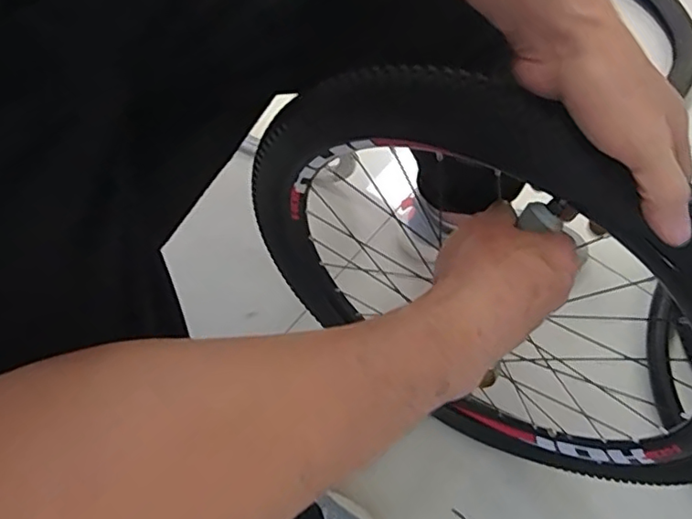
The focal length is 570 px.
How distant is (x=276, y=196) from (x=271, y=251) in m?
0.10

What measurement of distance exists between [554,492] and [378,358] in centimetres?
57.4

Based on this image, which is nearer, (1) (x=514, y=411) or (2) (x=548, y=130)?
(2) (x=548, y=130)

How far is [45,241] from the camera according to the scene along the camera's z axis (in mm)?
331

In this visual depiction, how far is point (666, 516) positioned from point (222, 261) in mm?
615

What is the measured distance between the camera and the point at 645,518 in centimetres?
66.9

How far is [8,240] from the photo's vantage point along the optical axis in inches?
12.64

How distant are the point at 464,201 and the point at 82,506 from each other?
0.62 m

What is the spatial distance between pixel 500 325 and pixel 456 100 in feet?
0.52

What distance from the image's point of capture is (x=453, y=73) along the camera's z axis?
369 millimetres

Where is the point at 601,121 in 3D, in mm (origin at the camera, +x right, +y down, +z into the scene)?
(139, -75, 290)

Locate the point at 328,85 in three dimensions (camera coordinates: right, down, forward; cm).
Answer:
(-1.1, -13.5, 44.3)

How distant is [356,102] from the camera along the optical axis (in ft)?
1.39

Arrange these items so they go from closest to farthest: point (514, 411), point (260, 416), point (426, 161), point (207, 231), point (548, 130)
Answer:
point (260, 416)
point (548, 130)
point (207, 231)
point (514, 411)
point (426, 161)

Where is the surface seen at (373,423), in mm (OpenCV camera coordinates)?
(13, 68, 239)

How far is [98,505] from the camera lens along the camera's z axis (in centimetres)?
19.3

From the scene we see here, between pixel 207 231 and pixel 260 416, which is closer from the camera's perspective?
pixel 260 416

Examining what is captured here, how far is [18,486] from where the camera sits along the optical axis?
0.19 meters

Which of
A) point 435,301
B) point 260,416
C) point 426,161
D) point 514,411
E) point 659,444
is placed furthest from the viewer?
point 426,161

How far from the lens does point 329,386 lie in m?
0.23

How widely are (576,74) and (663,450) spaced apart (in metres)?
0.40

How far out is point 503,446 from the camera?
0.70 meters

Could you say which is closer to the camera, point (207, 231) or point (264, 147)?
point (264, 147)
